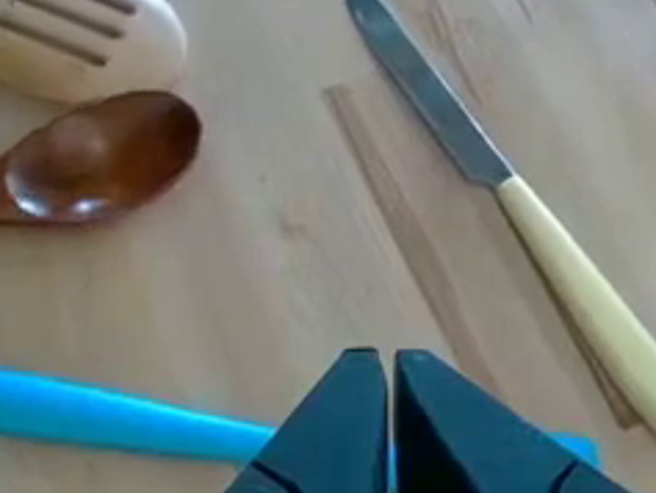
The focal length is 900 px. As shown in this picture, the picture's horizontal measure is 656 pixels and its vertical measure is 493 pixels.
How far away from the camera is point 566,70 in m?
0.361

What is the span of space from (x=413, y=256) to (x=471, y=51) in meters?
0.095

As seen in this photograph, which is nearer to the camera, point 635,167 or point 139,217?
point 139,217

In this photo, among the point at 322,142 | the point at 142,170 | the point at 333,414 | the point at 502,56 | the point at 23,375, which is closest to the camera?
the point at 333,414

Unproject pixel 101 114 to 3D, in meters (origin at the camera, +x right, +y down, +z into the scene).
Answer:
(-0.074, -0.043, 0.292)

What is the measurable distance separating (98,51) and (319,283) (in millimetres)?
112

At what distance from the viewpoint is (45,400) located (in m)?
0.260

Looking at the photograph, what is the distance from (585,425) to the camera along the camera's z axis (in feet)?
0.982

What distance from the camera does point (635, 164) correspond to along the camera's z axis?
0.349 meters

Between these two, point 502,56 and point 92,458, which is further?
point 502,56

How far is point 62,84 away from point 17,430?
4.67 inches

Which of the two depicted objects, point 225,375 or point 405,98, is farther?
point 405,98

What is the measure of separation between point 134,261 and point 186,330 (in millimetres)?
29

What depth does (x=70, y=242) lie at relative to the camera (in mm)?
290

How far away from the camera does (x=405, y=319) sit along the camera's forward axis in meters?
0.302

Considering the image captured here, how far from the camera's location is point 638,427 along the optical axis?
0.304 m

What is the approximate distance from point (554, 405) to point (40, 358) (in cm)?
16.6

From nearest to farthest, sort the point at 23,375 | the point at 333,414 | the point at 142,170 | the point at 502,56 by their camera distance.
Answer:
the point at 333,414 → the point at 23,375 → the point at 142,170 → the point at 502,56

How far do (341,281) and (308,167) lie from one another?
44 mm

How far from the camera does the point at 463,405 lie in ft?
0.290

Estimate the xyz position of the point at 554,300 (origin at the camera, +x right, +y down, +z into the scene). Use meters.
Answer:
(0.080, 0.019, 0.317)

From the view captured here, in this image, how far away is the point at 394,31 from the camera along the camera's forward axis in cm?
34.9

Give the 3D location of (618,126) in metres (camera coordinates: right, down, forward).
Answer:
(0.114, -0.048, 0.355)
